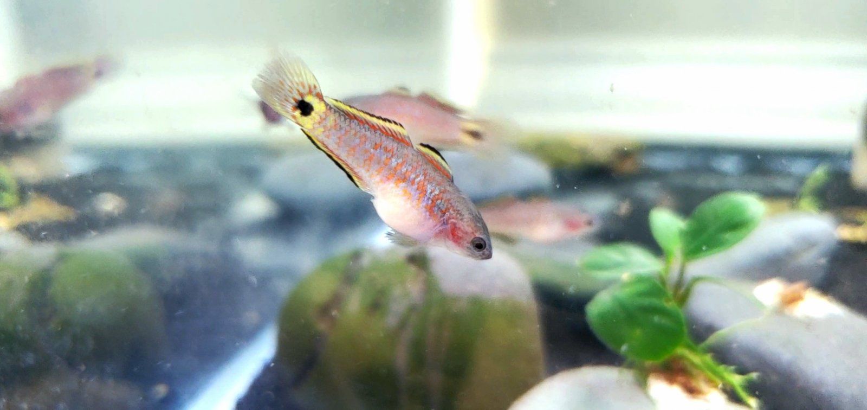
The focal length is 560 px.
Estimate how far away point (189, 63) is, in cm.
18.1
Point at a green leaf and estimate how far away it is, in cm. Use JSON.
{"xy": [637, 319], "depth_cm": 10.9}
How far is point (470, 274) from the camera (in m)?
0.124
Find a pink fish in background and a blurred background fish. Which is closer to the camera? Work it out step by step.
Pink fish in background: pixel (425, 120), depth ≈ 10.2 cm
Blurred background fish: pixel (535, 220), depth ≈ 13.7 cm
Compare the depths: 10.2 < 13.7
Closer to the camera: pink fish in background
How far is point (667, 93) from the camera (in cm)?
19.4
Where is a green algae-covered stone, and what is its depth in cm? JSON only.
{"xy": [104, 309], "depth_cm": 12.7}
